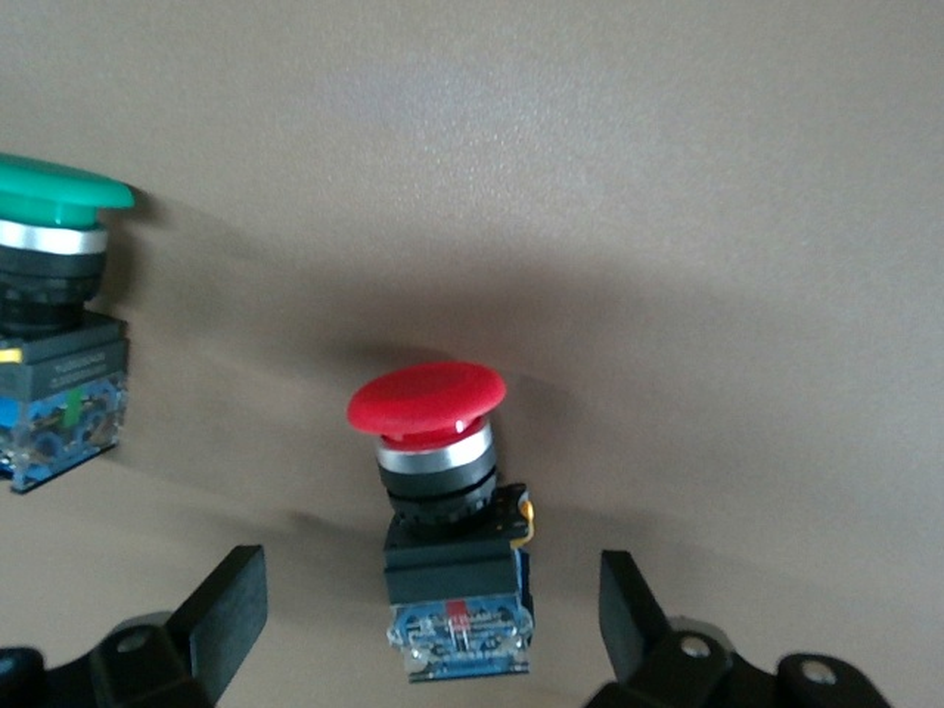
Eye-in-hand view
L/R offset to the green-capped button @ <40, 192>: 8.4 centimetres to the left
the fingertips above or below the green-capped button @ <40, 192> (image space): below
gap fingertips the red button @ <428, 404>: 5.9 centimetres
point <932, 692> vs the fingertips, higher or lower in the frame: lower
